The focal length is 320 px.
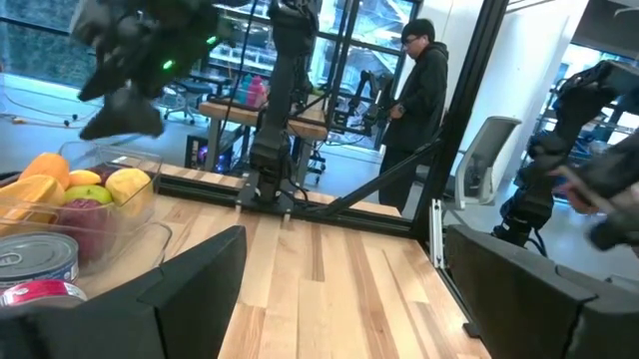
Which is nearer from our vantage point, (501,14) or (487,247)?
(487,247)

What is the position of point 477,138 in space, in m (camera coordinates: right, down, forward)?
(1.051, -0.301, 2.168)

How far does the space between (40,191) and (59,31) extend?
527.4 cm

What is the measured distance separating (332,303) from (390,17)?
398.0 centimetres

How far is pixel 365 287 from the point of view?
0.538 m

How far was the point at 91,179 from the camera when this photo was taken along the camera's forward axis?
52.1 centimetres

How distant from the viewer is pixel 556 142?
0.688m

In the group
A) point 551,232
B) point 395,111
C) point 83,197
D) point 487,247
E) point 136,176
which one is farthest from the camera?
point 551,232

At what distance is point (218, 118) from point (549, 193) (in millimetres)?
1680

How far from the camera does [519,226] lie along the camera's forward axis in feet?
2.480

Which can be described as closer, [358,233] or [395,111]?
[358,233]

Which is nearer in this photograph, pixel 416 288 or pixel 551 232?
pixel 416 288

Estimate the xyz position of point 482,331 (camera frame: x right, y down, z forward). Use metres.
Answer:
(0.044, 0.041, 0.088)

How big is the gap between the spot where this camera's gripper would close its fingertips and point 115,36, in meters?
0.360

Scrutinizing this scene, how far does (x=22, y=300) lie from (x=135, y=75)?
0.244m

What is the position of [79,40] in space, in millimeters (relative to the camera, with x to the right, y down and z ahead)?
(-244, -144, 322)

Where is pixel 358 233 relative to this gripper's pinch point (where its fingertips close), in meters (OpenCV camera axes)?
(0.073, 0.095, 0.613)

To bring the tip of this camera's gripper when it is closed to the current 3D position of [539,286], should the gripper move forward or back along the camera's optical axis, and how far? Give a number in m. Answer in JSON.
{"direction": "back", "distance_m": 0.041}

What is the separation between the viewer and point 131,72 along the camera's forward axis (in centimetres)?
36.1

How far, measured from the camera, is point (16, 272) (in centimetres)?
30.8

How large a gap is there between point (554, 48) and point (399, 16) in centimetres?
166.8

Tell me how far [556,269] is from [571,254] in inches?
144.70

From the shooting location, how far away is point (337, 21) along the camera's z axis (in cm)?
344.3

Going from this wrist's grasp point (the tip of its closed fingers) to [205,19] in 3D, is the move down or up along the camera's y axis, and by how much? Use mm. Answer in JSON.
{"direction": "up", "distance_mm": 204}

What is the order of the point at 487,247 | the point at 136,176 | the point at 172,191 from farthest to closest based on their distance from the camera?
1. the point at 172,191
2. the point at 136,176
3. the point at 487,247

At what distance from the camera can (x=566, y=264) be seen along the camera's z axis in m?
2.696

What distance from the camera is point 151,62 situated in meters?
0.363
